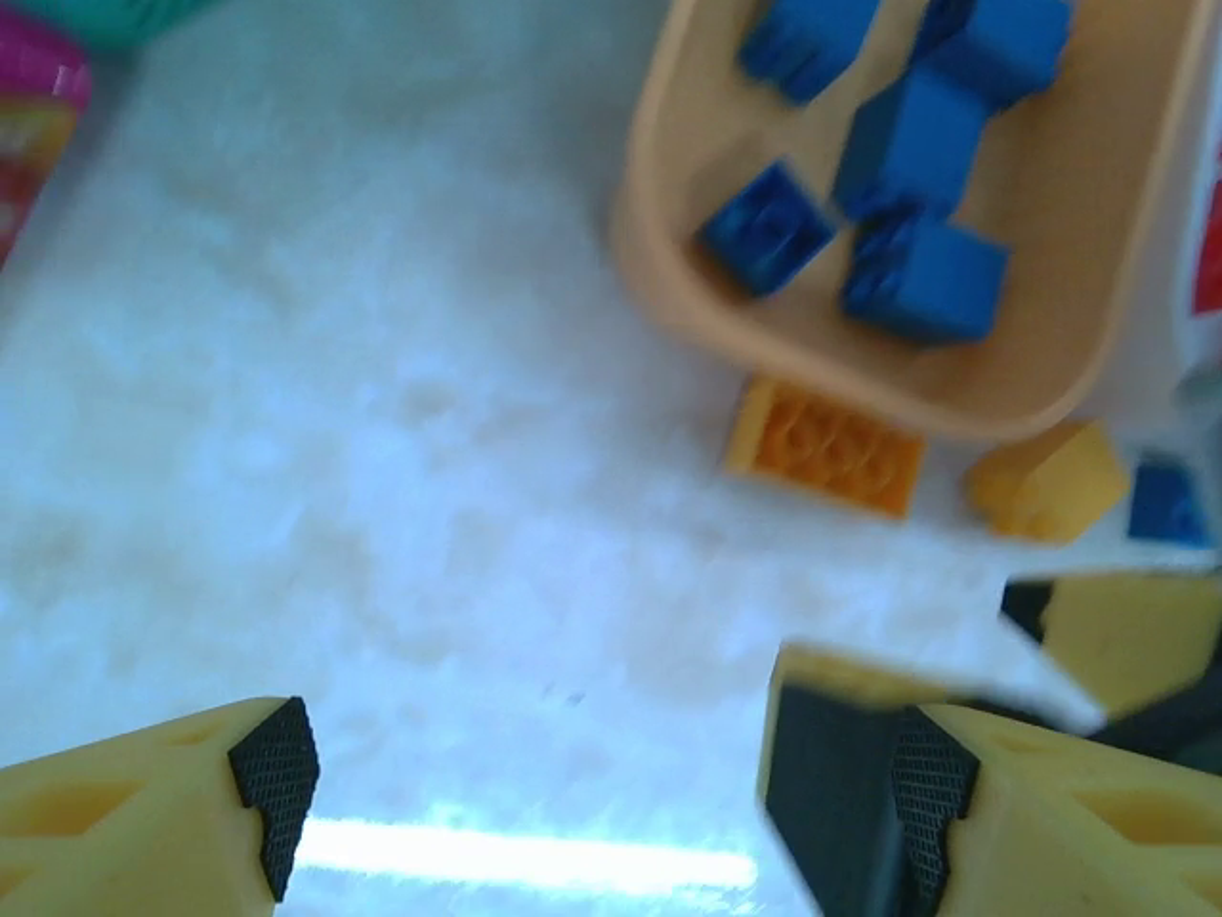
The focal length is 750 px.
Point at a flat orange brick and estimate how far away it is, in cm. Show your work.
Position in the image: (825, 446)
Edges: (736, 421), (917, 474)
Span in the image = √((917 − 736)² + (474 − 421)²) = 189 px
Physical span ≈ 6.8 cm
Distance from the camera = focal length × physical span ÷ span in the image = 750 × 6.8 ÷ 189 = 27.0 cm
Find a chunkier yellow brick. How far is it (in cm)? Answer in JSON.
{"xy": [1049, 480], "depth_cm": 26.8}
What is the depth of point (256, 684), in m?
0.229
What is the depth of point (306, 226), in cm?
23.1
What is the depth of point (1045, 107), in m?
0.283
